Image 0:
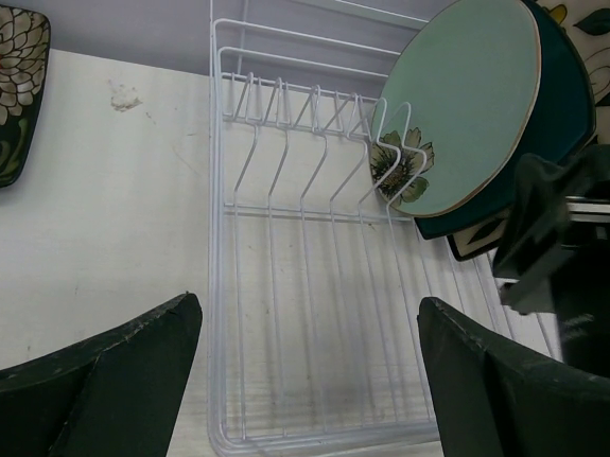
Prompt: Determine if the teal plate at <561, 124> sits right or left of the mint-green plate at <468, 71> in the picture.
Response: right

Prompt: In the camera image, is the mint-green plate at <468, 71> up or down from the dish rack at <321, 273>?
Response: up

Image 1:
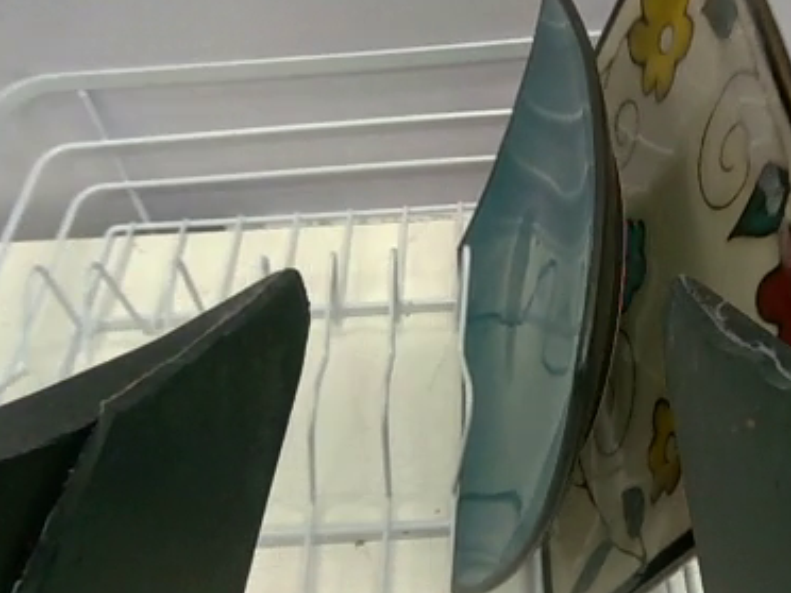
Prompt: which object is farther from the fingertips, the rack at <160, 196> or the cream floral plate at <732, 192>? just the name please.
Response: the rack

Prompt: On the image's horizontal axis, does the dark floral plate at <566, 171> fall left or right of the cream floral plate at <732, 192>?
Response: left

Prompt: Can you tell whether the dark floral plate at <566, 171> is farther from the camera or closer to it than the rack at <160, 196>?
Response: closer

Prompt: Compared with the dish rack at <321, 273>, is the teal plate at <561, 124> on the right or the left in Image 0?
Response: right

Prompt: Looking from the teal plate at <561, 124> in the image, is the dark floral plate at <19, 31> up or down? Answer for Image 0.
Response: up

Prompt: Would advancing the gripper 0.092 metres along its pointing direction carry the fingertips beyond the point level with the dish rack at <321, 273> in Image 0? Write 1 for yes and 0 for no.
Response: 0

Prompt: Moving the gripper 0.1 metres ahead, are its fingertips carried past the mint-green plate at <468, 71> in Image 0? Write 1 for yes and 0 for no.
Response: 0

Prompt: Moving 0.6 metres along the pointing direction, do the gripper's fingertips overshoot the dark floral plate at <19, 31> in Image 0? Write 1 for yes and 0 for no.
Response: 1

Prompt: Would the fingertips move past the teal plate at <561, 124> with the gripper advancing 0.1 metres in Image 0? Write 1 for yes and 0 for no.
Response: 0

